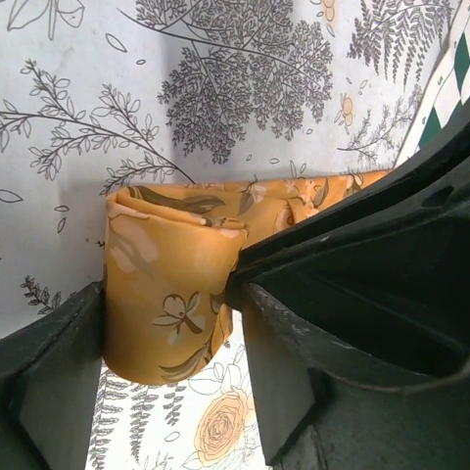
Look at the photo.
the checkered board at pixel (x=467, y=53) forward distance from tips along the gripper's pointing direction: 27 centimetres
gripper lateral delta to the checkered board at pixel (x=467, y=53): Right: 25 centimetres
fingertips → the floral cloth at pixel (x=179, y=227): 4 centimetres
